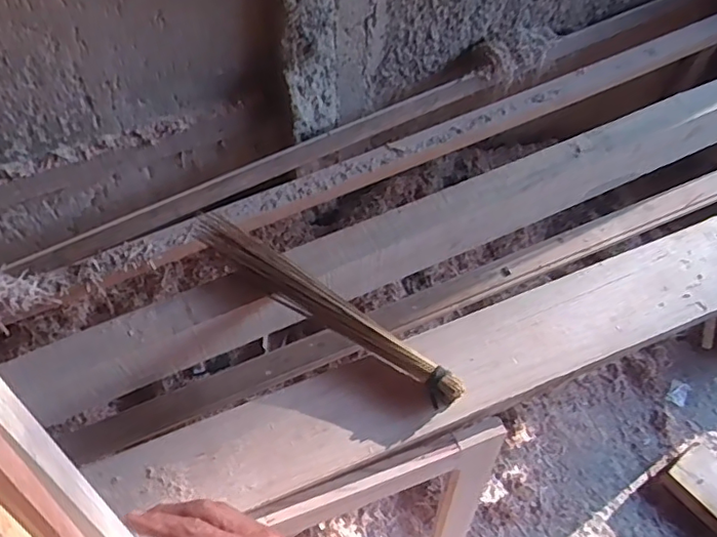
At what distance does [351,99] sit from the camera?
122.4cm

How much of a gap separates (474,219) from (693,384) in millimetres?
963

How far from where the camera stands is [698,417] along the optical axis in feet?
5.075

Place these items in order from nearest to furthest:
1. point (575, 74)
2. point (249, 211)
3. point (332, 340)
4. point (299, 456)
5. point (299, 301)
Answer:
point (299, 456), point (299, 301), point (332, 340), point (249, 211), point (575, 74)

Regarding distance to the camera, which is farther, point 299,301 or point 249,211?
point 249,211

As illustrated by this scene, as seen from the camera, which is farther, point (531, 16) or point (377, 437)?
point (531, 16)

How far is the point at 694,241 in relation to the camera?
0.982 meters

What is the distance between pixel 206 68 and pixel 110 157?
242 mm

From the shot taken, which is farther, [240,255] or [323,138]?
[323,138]

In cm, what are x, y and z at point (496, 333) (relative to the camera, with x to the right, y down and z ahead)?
(19.8, 9.5, 86.9)

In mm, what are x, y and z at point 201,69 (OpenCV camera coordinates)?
(-275, -346, 1061)

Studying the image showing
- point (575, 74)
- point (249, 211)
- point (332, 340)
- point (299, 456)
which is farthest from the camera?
point (575, 74)

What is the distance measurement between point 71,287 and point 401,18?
0.763 meters

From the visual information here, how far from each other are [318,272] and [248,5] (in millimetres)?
449

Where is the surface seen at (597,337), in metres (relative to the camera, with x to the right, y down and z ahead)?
(0.344, 0.101, 0.881)

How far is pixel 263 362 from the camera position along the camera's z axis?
3.080ft

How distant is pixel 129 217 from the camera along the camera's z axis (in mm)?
1051

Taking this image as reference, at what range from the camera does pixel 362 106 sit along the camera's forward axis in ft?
4.121

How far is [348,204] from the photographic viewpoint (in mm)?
1376

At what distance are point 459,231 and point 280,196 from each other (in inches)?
12.68

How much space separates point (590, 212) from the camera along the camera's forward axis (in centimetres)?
172.2

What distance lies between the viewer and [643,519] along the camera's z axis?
1.398 m

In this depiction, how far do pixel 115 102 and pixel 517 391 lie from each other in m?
0.807
